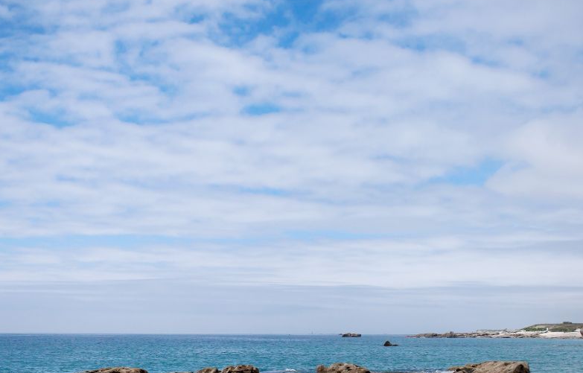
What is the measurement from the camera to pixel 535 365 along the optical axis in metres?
66.0

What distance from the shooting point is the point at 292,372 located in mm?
57681

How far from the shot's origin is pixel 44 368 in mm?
66321

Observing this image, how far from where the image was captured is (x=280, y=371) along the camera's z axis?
59.2 metres

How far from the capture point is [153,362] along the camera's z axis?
7881cm

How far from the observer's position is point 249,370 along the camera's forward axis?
45.7 meters
